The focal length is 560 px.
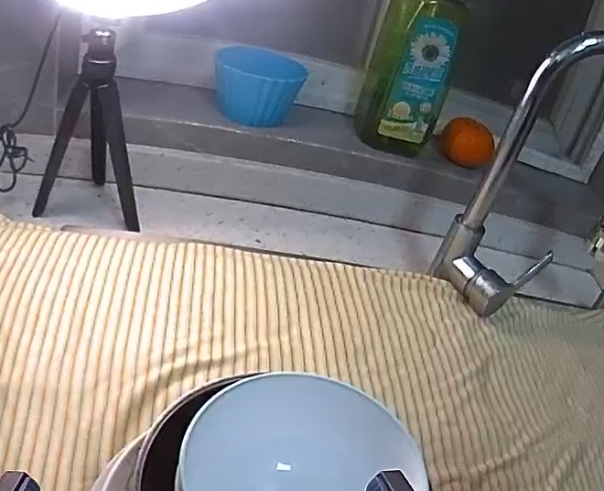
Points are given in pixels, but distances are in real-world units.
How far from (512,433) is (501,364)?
0.084 meters

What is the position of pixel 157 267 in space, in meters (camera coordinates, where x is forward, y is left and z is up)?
(0.485, 0.127, -0.018)

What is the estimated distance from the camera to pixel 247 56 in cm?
67.3

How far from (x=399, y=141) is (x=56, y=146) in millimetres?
395

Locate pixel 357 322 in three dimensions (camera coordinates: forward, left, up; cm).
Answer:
(49.7, -5.0, -6.8)

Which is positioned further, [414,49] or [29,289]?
[414,49]

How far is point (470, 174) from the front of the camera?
0.718 metres

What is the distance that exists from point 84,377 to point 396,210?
457 millimetres

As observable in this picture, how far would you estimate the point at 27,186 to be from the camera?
588 millimetres

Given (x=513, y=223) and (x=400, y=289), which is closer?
(x=400, y=289)

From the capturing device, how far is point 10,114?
573 mm

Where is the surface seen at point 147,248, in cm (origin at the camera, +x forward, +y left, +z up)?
(50.5, 14.1, -0.2)

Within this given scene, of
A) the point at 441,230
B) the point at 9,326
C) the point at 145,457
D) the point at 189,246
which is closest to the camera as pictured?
the point at 145,457

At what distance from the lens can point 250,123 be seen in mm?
644

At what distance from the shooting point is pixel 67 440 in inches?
12.69

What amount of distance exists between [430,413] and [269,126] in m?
0.378

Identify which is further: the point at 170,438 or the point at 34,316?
the point at 34,316

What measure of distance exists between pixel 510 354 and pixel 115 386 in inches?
14.67

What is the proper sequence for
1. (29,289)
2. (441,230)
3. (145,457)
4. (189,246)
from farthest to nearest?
(441,230), (189,246), (29,289), (145,457)

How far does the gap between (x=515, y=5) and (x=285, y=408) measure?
0.717m

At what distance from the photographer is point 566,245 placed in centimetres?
77.3

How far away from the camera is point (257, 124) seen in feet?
2.116

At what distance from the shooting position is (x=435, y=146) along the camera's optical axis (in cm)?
75.2
